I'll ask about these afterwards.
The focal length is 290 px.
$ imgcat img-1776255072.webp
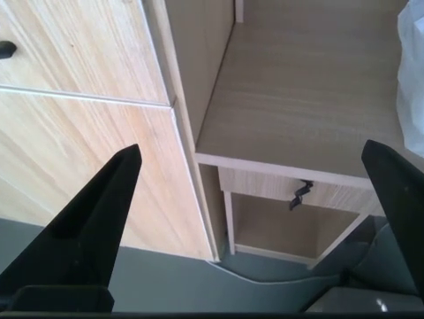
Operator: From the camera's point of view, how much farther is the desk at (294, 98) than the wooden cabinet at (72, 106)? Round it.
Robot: The front-to-back separation from the wooden cabinet at (72, 106) back to the desk at (294, 98) is 4 inches.
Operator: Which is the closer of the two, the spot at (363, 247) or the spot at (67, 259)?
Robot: Of the spot at (67, 259) and the spot at (363, 247), the one nearer the lens is the spot at (67, 259).
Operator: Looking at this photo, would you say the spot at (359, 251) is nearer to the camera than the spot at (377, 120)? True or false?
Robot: False
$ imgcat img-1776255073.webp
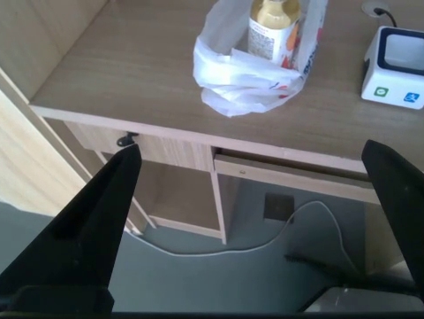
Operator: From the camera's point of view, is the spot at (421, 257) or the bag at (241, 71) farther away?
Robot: Of the bag at (241, 71) and the spot at (421, 257), the one sitting further away is the bag at (241, 71).
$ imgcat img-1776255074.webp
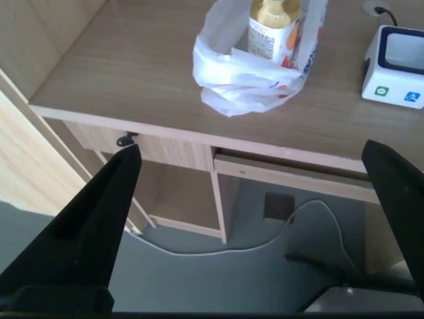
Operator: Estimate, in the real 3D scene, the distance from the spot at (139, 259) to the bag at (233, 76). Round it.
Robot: The estimated distance from the bag at (233, 76) to the spot at (139, 259) is 35 inches.
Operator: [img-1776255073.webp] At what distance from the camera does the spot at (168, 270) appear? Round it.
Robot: From where the picture was taken, the spot at (168, 270) is about 42 inches away.
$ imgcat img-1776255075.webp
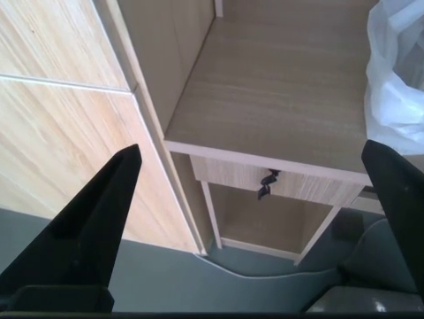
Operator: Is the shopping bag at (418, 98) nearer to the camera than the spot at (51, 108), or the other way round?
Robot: In the depth comparison of the spot at (51, 108) and the shopping bag at (418, 98), the closer one is the shopping bag at (418, 98).
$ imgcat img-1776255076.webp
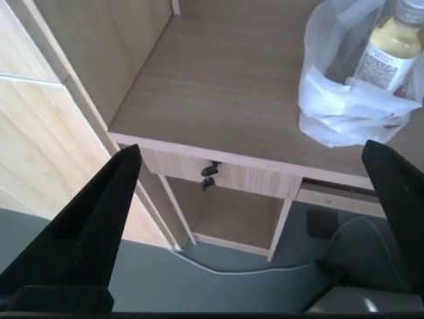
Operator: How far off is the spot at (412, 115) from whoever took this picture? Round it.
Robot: The camera is separated from the spot at (412, 115) by 18 inches.
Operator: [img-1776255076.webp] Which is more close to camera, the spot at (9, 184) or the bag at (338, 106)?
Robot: Of the spot at (9, 184) and the bag at (338, 106), nearest the camera position is the bag at (338, 106).
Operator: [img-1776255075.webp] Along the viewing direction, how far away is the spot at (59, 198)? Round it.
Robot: Along the camera's viewing axis, the spot at (59, 198) is 32 inches out.
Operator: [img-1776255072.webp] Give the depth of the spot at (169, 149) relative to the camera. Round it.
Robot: From where the picture was taken, the spot at (169, 149) is about 16 inches away.
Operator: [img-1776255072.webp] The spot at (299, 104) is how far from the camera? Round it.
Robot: Relative to the camera, the spot at (299, 104) sits at a depth of 19 inches.
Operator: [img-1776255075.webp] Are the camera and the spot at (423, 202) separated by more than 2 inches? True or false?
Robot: True
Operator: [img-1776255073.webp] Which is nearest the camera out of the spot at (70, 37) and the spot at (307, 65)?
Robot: Of the spot at (307, 65) and the spot at (70, 37), the one nearer the lens is the spot at (307, 65).
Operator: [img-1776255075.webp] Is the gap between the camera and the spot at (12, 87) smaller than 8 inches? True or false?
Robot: False
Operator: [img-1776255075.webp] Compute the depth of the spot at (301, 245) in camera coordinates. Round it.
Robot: The distance from the camera to the spot at (301, 245) comes out to 37 inches.
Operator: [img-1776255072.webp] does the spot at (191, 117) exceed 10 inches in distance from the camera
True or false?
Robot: True
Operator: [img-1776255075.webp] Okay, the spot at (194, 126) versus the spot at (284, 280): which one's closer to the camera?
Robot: In the depth comparison of the spot at (194, 126) and the spot at (284, 280), the closer one is the spot at (194, 126).
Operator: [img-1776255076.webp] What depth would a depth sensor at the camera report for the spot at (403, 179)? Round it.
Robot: The estimated depth of the spot at (403, 179) from the camera is 4 inches.
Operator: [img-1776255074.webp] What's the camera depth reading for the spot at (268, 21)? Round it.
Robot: The scene depth at the spot at (268, 21) is 15 inches.
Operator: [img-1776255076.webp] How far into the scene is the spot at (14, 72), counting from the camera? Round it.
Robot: The photo places the spot at (14, 72) at a depth of 15 inches.
